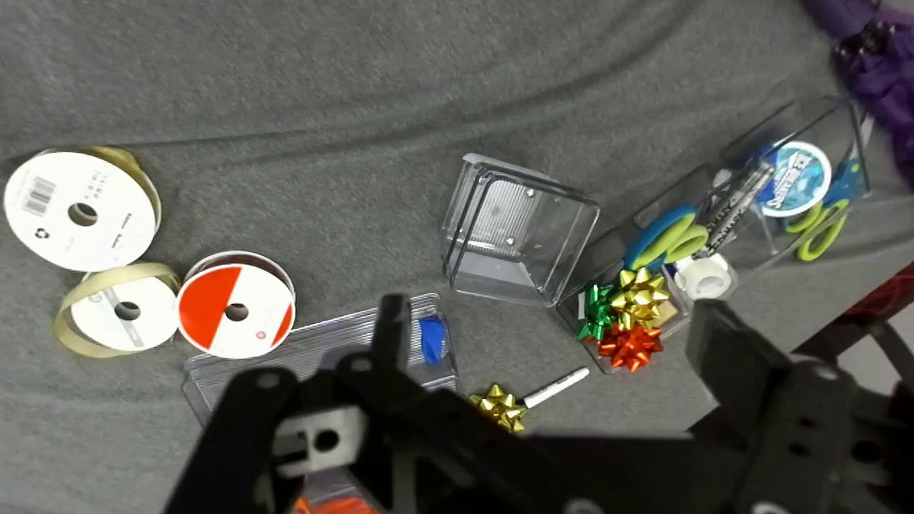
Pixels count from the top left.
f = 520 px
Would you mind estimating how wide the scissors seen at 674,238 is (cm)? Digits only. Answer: 7.7
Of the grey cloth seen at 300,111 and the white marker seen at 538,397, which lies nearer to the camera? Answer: grey cloth
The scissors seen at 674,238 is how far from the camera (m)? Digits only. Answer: 0.514
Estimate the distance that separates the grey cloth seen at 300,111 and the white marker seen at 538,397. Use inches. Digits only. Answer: 17.2
